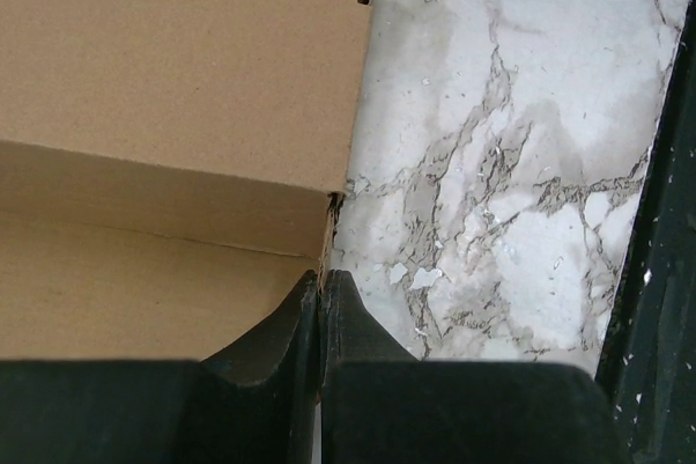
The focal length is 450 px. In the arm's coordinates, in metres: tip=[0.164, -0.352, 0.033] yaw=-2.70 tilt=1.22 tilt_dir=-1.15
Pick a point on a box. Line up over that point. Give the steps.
Box: pixel (167, 85)
Going straight down, the gripper lands at: (324, 293)
Error right in the picture ≈ -0.044 m
Error up in the picture ≈ 0.043 m
Picture right, in the arm's axes = (cos(yaw), sin(yaw)) = (cos(-2.70), sin(-2.70)) = (-0.904, -0.427)
Picture up, in the arm's axes = (-sin(yaw), cos(yaw)) = (0.427, -0.904)
Move = error right * picture right + error up * picture up = -0.044 * (-0.904, -0.427) + 0.043 * (0.427, -0.904) = (0.058, -0.020) m
Target = tip + move = (0.164, -0.352) + (0.058, -0.020) = (0.222, -0.372) m
Distance to move = sqrt(0.058^2 + (-0.020)^2) = 0.061 m
Lined up before the move (within 0.02 m)? 0.061 >= 0.02, so no
